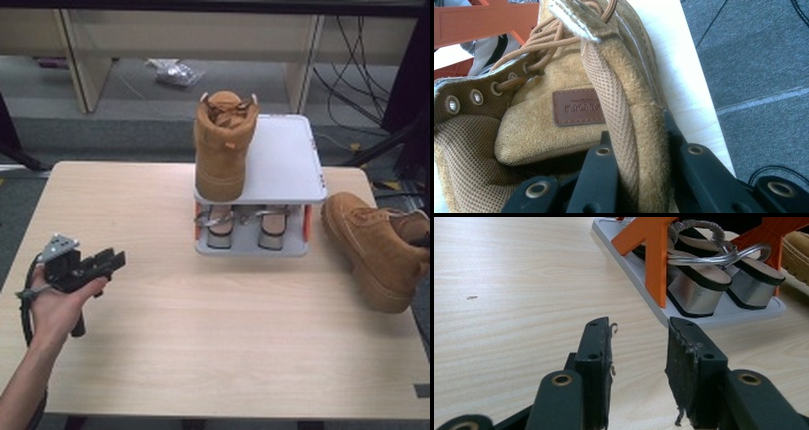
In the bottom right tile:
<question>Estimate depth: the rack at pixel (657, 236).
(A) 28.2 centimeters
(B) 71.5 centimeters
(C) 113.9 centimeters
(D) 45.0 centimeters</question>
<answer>A</answer>
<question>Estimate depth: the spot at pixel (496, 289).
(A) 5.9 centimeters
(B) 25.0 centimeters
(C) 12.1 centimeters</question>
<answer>B</answer>
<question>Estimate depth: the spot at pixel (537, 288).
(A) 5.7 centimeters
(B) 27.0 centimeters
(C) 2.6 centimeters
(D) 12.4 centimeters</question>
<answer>B</answer>
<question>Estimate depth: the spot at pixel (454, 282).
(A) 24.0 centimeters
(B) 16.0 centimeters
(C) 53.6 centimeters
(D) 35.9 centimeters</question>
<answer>A</answer>
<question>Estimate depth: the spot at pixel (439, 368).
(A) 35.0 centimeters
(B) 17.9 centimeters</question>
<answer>B</answer>
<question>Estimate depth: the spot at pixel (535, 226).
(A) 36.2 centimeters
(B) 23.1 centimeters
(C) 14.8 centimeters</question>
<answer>A</answer>
